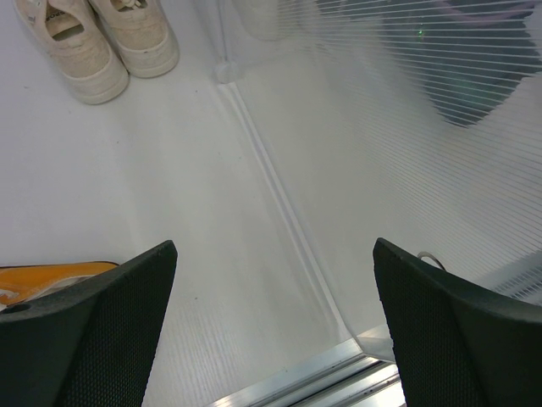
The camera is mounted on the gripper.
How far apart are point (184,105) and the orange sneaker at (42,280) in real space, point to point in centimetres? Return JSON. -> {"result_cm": 27.7}
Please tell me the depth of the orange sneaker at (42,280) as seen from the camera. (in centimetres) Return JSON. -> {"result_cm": 33.9}
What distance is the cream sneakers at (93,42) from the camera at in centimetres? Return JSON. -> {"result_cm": 42.5}
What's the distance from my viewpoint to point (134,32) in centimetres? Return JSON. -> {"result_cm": 43.3}
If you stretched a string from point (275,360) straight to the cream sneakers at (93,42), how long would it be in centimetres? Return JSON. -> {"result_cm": 45.3}
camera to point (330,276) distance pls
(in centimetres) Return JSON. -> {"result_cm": 39.6}
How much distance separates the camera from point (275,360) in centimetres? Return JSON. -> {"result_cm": 36.4}
